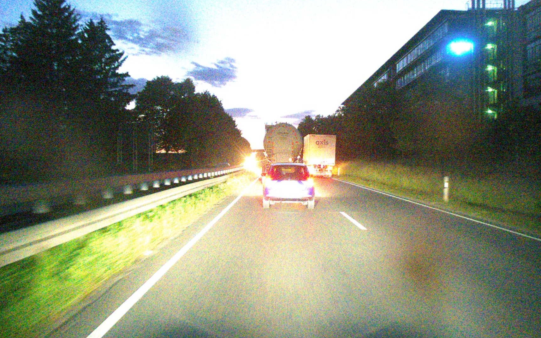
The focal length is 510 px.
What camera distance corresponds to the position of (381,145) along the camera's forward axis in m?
75.0

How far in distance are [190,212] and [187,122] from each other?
66.7 meters

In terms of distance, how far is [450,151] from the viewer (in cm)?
5329

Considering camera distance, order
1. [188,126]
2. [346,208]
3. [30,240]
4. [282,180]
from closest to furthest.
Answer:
1. [30,240]
2. [282,180]
3. [346,208]
4. [188,126]

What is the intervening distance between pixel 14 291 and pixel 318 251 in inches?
191

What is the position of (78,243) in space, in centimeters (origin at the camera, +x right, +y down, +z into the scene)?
(-270, 100, 729)

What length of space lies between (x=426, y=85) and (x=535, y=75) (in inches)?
512

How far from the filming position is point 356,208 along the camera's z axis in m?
16.7

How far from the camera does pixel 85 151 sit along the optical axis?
202ft

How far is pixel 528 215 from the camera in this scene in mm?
15273

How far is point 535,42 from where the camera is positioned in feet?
180

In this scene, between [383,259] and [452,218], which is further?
[452,218]

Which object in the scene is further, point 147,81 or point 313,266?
point 147,81

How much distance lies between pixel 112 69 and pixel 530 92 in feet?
177

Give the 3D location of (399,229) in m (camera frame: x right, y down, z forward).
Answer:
(2.94, 1.33, 11.58)

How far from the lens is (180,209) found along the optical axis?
39.6 feet

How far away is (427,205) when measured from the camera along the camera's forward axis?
60.7 feet

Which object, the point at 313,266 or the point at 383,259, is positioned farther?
the point at 383,259

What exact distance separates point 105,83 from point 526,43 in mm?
52325

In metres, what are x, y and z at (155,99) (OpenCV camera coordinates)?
(-16.81, -9.68, 74.65)

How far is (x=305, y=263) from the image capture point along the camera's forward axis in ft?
24.7

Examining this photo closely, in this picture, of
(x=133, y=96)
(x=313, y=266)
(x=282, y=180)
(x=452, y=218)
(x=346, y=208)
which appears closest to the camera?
(x=313, y=266)

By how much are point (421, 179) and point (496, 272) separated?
72.2 ft
